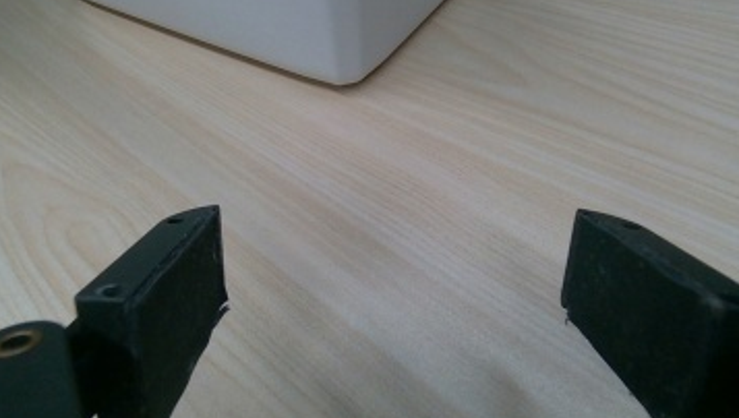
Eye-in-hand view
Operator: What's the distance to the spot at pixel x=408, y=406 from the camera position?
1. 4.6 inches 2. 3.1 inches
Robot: 1. 4.6 inches
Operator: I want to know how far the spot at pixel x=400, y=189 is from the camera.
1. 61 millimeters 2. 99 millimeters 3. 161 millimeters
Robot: 3. 161 millimeters
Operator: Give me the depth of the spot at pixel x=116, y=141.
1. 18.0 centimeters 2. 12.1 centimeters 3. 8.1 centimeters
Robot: 1. 18.0 centimeters
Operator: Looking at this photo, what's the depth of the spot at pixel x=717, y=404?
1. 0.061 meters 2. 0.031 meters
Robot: 1. 0.061 meters
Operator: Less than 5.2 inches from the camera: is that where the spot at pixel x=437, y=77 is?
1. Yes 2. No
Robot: 2. No
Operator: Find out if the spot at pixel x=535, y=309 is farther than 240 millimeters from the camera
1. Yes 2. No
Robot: 2. No
